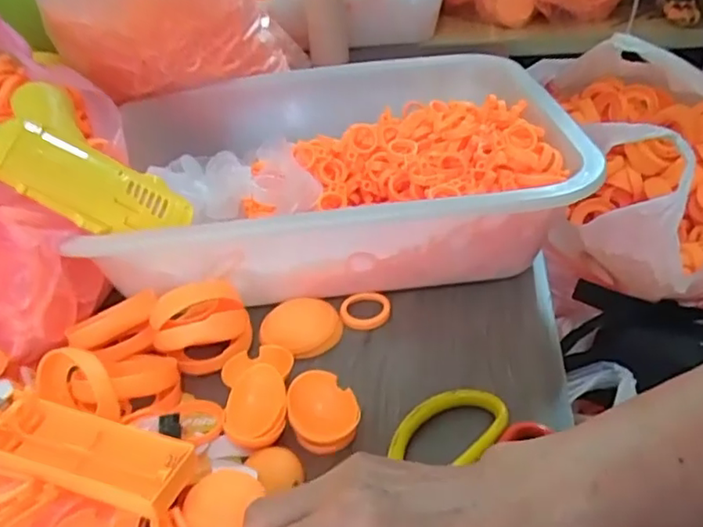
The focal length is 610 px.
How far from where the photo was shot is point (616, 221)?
0.596 meters

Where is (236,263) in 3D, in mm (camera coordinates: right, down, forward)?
(-78, 0, 408)

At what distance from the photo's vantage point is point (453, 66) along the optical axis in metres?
0.580

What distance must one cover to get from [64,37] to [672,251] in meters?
0.586

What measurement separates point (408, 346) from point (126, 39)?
357 mm

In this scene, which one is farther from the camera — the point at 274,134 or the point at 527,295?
the point at 274,134

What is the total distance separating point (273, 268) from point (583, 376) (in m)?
0.315

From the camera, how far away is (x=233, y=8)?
571 millimetres

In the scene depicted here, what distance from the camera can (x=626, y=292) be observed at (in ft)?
2.050

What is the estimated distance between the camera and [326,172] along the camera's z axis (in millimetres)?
502

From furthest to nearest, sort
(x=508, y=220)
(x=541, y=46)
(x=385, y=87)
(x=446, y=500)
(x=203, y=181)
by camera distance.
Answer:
(x=541, y=46) → (x=385, y=87) → (x=203, y=181) → (x=508, y=220) → (x=446, y=500)

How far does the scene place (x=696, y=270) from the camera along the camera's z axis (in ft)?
2.067

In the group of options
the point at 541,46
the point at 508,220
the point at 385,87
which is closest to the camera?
the point at 508,220

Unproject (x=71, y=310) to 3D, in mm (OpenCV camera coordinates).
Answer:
(-184, 31, 398)

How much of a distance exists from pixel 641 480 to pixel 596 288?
1.357 feet

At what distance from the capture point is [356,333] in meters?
0.415

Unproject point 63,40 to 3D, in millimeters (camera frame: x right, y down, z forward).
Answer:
(-250, -194, 527)

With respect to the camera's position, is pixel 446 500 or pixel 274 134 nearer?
pixel 446 500

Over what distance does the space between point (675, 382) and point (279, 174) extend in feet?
1.083

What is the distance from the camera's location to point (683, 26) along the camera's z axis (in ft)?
2.790

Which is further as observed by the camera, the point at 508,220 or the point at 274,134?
the point at 274,134

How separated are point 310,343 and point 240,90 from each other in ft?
0.995

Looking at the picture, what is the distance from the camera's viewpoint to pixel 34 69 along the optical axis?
44.8 centimetres
